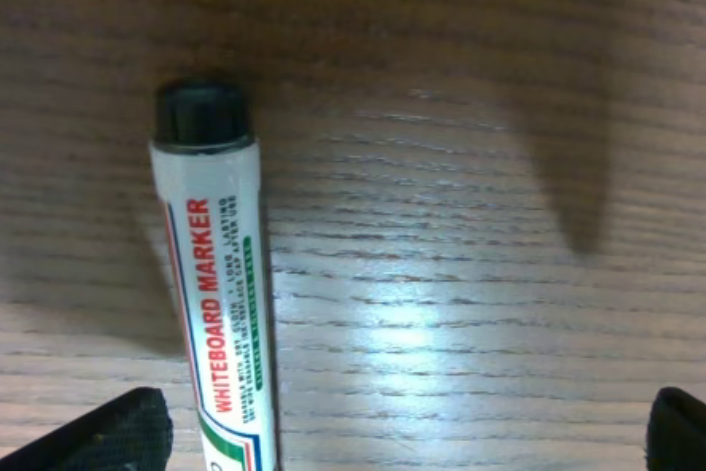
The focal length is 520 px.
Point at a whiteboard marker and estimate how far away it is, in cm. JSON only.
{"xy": [205, 150], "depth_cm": 7.5}
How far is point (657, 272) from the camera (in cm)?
11.7
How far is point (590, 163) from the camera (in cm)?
10.1
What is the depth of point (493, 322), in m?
0.117
